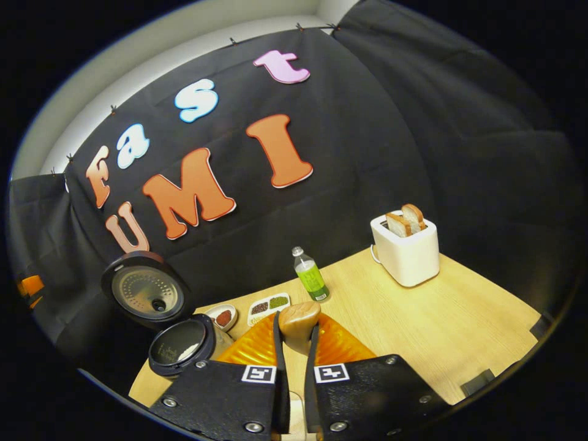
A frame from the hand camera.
Q1. Please report the distance between the lens and the toaster at <406, 248>. Give it in centimeters. Digits only.
A1. 40.8

Q2. Say the depth of the wooden spoon at <298, 321>. Give it in centimeters. Digits only.
A2. 10.9

Q3. Along the viewing direction, how far away is the bottle at <310, 277> in centimeters? Digits only.
A3. 54.5

Q4. How distant is the bottle at <310, 277> from the toaster at <406, 248> in centimeters? Digits only.
A4. 28.1

Q5. depth of the spot at pixel <353, 234>
Give it in centimeters. Digits only.
A5. 79.7

